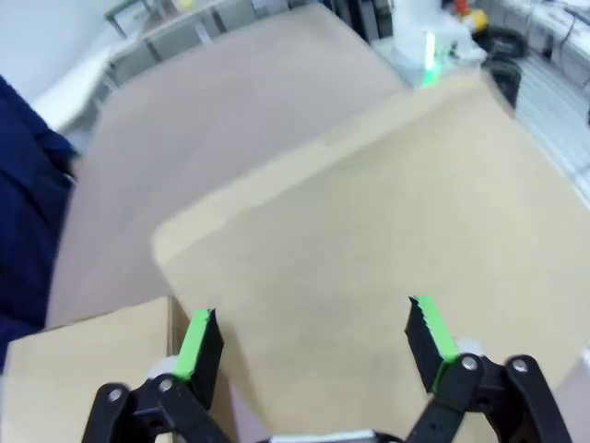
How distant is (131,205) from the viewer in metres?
0.451

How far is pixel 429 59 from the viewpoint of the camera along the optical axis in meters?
0.622

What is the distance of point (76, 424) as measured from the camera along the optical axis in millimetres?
187

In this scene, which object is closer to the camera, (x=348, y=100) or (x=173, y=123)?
(x=348, y=100)

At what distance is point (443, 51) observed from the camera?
604 mm

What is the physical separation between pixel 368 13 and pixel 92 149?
171.8 centimetres

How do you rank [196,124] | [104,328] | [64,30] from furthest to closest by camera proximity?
1. [64,30]
2. [196,124]
3. [104,328]

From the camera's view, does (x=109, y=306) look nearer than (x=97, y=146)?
Yes

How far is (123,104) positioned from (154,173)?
343 mm

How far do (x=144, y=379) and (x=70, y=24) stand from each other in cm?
324.9

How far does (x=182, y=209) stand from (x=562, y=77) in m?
0.840

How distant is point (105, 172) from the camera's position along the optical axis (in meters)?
0.529

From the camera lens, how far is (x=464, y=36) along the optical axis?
0.590m

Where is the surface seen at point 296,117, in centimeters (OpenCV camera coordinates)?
(0.2, -15.2, 45.2)

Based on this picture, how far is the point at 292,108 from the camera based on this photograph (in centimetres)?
46.7

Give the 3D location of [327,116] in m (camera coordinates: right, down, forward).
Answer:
(0.045, -0.148, 0.435)

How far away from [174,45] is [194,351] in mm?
3160

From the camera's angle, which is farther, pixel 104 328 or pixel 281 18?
pixel 281 18

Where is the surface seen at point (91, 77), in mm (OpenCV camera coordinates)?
(-848, -619, 1119)

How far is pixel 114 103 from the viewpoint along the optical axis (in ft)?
2.312

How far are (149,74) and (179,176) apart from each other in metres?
0.480

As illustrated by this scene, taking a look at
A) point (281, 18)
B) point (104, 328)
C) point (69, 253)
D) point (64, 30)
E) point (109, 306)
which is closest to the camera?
point (104, 328)

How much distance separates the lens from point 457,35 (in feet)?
1.925
